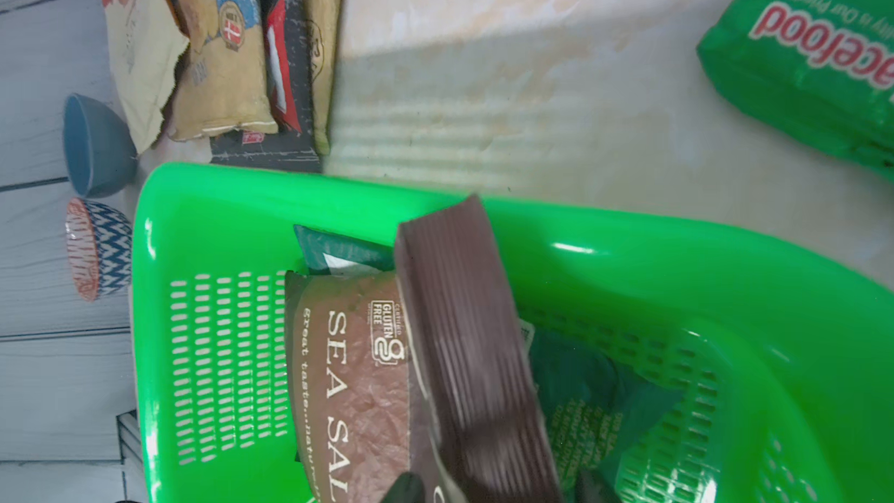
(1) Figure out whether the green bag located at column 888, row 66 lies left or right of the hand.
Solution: right
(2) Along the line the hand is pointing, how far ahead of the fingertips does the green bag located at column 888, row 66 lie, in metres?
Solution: 0.056 m
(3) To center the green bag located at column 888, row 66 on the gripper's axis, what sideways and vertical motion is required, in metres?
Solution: right: 0.110 m; up: 0.090 m
